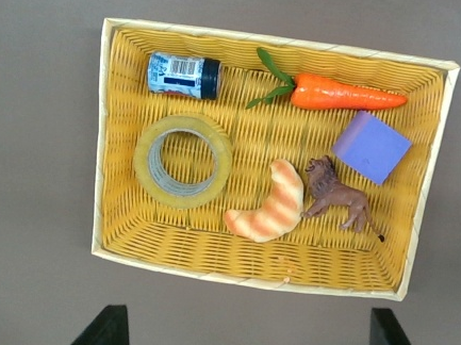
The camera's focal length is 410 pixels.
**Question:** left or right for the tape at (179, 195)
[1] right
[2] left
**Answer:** 2

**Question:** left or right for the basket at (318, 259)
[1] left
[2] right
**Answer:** 2

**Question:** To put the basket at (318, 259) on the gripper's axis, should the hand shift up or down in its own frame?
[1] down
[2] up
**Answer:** 1

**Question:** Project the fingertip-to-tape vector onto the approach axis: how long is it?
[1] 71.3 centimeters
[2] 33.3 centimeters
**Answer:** 2

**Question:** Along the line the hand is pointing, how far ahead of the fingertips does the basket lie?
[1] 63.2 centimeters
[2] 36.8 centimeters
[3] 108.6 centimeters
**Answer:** 2

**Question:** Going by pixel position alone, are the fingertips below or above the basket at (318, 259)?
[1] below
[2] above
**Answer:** 1

